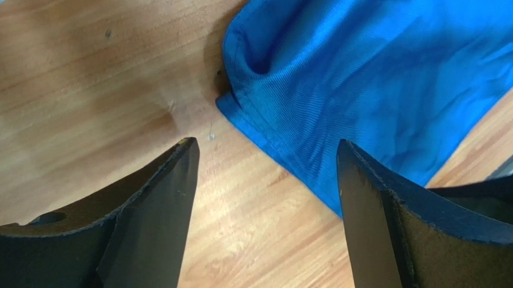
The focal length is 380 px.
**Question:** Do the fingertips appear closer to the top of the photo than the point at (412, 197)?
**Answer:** Yes.

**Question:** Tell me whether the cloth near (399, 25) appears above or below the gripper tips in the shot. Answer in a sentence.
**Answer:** The cloth near (399, 25) appears above the gripper tips in the shot.

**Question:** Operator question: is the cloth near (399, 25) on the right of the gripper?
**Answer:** yes

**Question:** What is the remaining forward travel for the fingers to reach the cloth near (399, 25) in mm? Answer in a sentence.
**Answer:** The remaining forward travel before the fingers are even with the cloth near (399, 25) is 84 millimeters.

